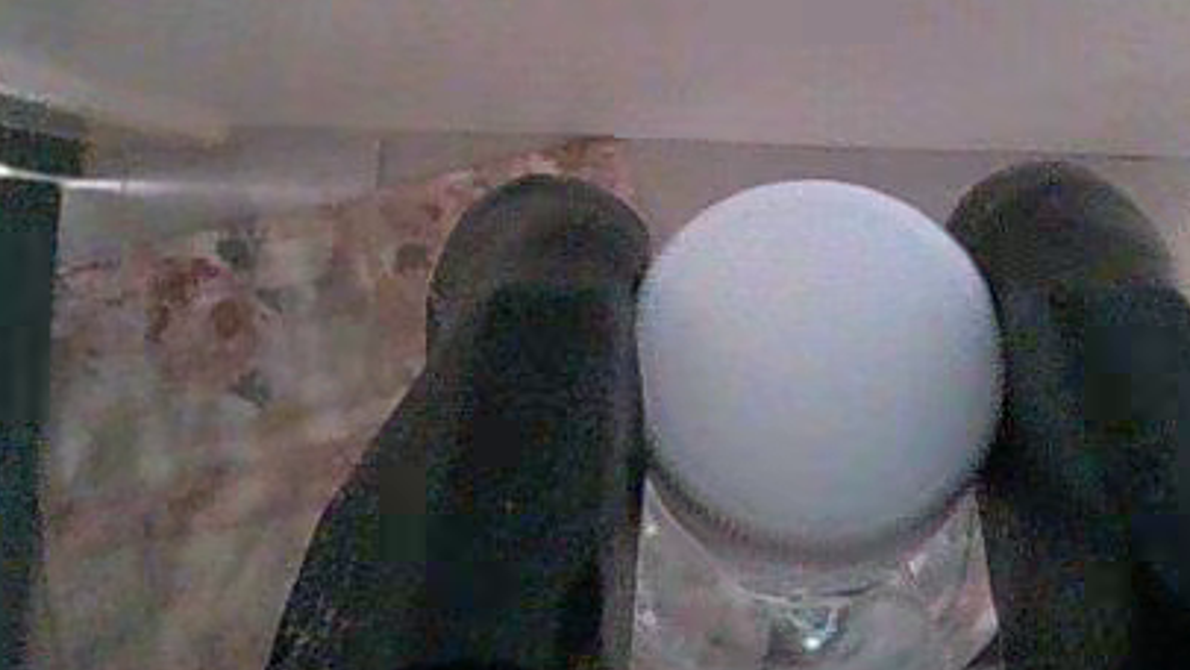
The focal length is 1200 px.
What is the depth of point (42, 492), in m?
0.655
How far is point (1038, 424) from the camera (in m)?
0.072
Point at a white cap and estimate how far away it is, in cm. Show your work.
Position in the image: (815, 324)
Edge pixels: (819, 183), (819, 553)
Span in the image = 553 - 183 = 370 px
Actual span: about 2.6 cm
Depth = focal length * actual span / span in the image = 1200 * 2.6 / 370 = 8.4 cm
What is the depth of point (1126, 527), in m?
0.062
